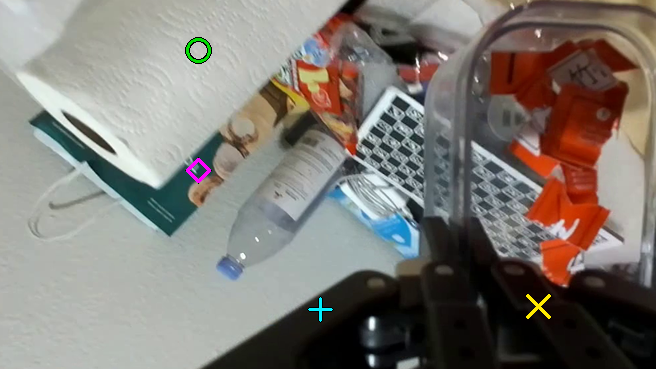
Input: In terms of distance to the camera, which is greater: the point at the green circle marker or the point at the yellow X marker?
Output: the point at the green circle marker
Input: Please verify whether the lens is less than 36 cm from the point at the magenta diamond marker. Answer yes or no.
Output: no
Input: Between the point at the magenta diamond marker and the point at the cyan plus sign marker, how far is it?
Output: 59 cm
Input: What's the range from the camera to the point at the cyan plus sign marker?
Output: 11 cm
